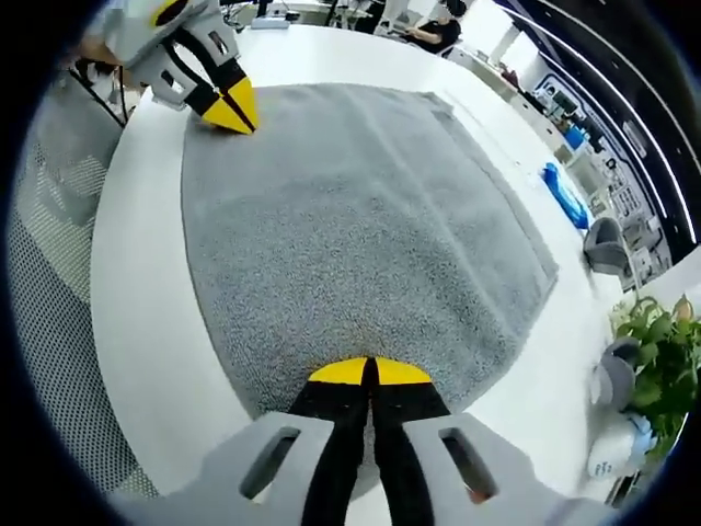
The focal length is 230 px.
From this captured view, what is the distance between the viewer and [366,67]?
315mm

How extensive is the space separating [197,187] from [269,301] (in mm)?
99

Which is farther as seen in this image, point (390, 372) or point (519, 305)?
point (519, 305)

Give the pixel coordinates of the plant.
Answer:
[664,351]

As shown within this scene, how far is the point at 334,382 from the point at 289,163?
150 millimetres

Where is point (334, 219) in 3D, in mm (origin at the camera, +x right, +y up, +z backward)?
(-19, 23, -151)

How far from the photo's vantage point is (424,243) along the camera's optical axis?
167mm

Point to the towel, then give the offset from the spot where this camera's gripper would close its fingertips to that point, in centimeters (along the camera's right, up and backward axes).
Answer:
[362, 220], offset (-1.3, 7.9, -3.0)

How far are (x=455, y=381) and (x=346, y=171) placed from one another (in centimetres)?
17.3

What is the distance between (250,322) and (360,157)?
0.505ft

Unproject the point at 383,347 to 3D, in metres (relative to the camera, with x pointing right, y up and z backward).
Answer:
(0.012, -0.053, -0.125)

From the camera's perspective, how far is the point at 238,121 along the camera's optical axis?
0.145 meters

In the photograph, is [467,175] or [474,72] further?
[474,72]

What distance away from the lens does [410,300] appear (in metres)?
0.143

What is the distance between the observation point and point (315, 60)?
27.6 cm

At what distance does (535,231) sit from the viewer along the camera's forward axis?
0.251 m

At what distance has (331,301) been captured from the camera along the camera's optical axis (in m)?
0.127

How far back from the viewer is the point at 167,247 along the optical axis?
0.106 meters

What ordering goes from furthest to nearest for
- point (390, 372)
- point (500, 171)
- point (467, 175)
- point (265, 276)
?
point (500, 171) → point (467, 175) → point (265, 276) → point (390, 372)
